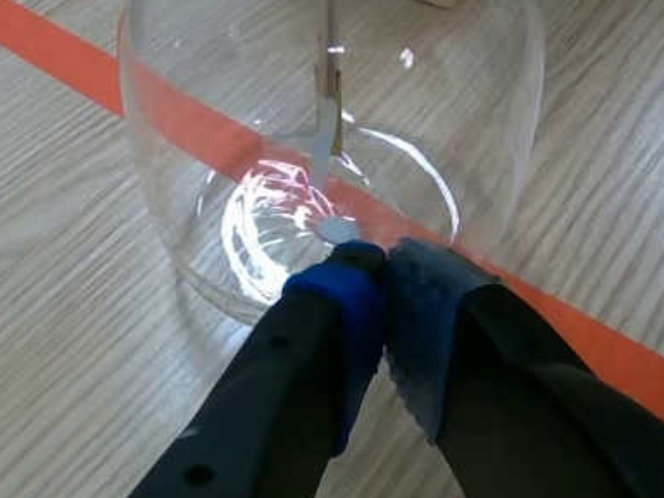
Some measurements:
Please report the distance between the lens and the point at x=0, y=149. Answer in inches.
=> 8.5 inches
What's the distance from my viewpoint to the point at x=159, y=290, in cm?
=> 18.4 centimetres
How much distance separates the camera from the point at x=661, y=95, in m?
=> 0.225 metres
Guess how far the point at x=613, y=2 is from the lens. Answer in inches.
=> 10.0 inches
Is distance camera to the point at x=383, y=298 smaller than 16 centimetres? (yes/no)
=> yes
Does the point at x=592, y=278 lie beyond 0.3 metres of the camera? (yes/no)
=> no
